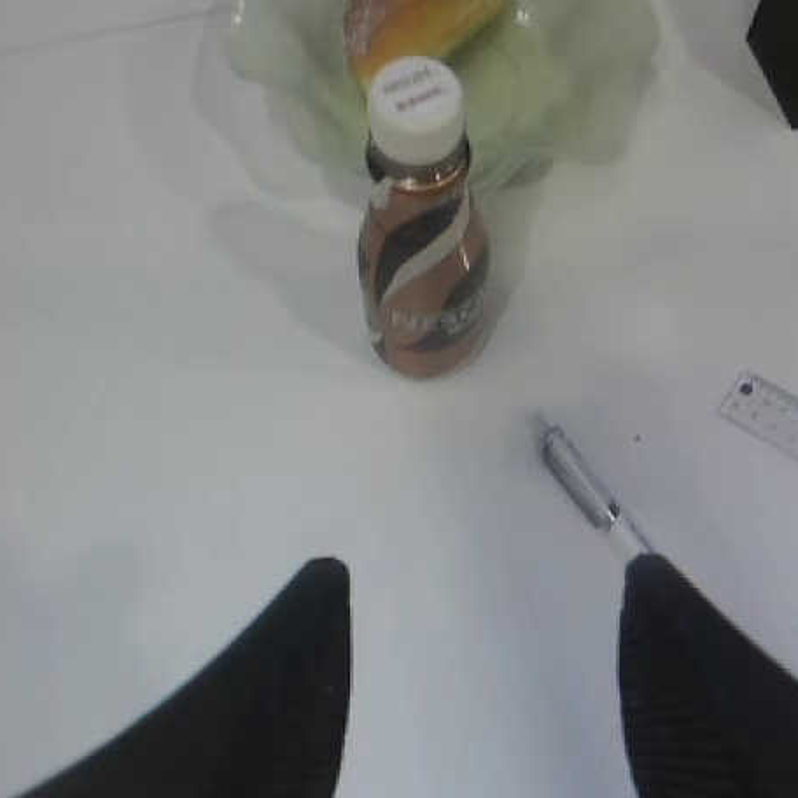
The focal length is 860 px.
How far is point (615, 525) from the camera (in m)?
0.388
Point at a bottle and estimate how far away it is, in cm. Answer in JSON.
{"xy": [424, 244], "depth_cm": 32.6}
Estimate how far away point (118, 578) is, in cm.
37.9
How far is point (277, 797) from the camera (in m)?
0.081
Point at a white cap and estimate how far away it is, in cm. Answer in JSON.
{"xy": [417, 112], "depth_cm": 27.8}
